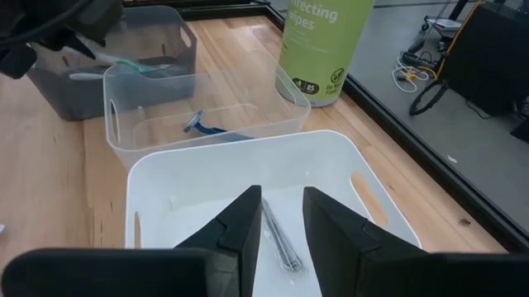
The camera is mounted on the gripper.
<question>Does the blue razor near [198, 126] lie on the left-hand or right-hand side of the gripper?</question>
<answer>left</answer>
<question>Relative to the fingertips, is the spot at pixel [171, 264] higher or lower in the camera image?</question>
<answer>lower</answer>
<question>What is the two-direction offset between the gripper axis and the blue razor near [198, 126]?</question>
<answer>left: 9.2 cm / down: 3.5 cm</answer>
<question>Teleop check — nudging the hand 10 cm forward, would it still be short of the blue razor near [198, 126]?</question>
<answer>yes</answer>
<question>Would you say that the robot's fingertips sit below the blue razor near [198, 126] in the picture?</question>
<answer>yes</answer>
